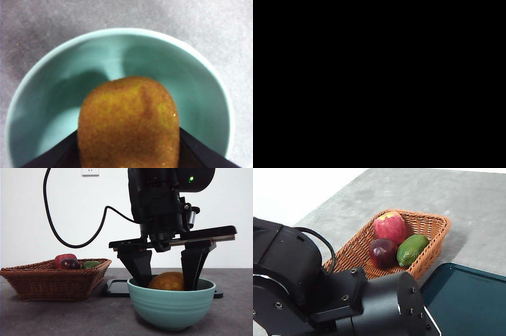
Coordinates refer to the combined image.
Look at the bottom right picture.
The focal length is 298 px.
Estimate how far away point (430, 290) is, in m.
0.565
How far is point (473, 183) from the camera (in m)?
0.814
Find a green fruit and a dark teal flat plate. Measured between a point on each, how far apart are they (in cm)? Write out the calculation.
Green fruit: pixel (412, 248), depth ~ 57.9 cm
Dark teal flat plate: pixel (503, 319), depth ~ 48.3 cm
Offset in the image plane ~ 19.7 cm
Depth offset = 57.9 - 48.3 = 9.6 cm
Distance = sqrt(offset in the image plane**2 + depth offset**2) = sqrt(19.7**2 + 9.6**2) = 21.9 cm
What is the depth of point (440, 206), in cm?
77.2
